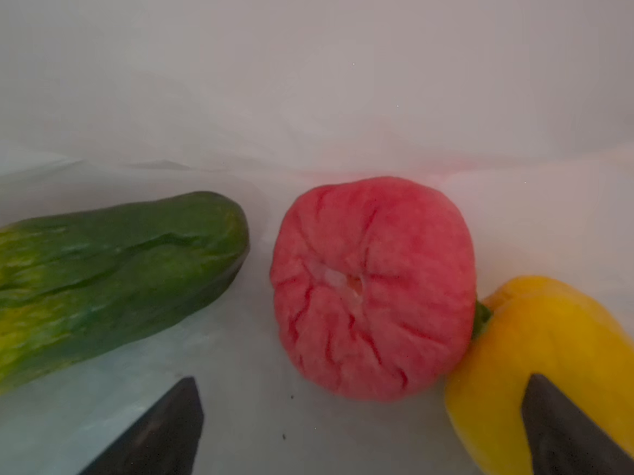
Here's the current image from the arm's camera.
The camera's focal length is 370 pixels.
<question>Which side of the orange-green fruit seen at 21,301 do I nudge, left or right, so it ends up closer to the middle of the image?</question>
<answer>left</answer>
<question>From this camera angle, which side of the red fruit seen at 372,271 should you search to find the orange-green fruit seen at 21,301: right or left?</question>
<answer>left</answer>
